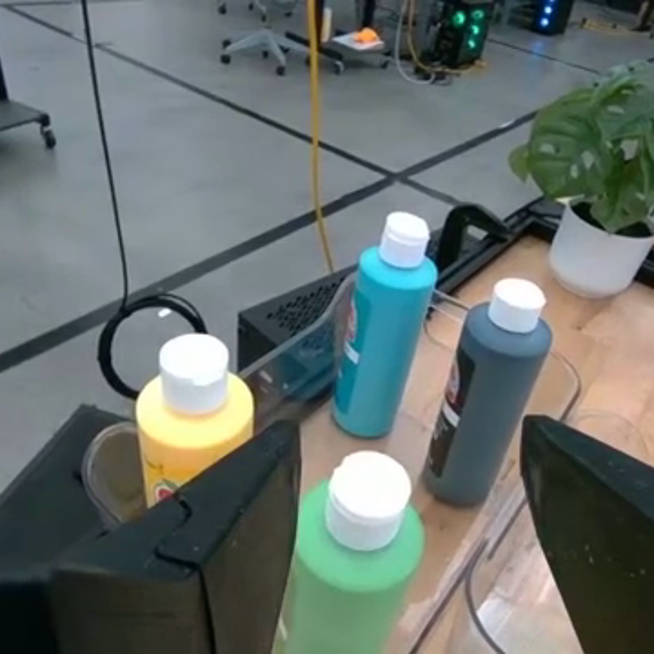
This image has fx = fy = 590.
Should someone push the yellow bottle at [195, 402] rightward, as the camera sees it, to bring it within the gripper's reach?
yes
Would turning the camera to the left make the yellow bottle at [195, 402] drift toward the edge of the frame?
no
